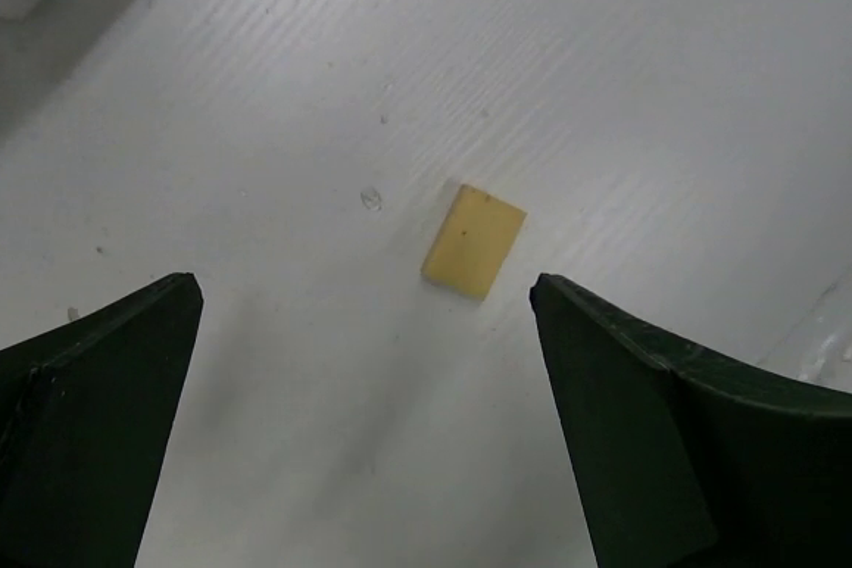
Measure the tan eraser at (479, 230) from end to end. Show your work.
Actual span ~ 3.2 cm
Edge pixels: (451, 288), (495, 198)
Span in the image = sqrt((495 - 451)**2 + (288 - 198)**2) = 100 px
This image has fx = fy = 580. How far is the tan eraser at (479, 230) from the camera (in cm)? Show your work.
Depth = focal length * actual span / span in the image = 580 * 3.2 / 100 = 18.6 cm
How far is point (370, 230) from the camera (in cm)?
19.3
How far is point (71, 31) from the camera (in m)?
0.183
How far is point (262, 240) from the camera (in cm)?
19.2
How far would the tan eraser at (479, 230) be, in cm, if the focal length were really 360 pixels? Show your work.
Depth = focal length * actual span / span in the image = 360 * 3.2 / 100 = 11.5 cm
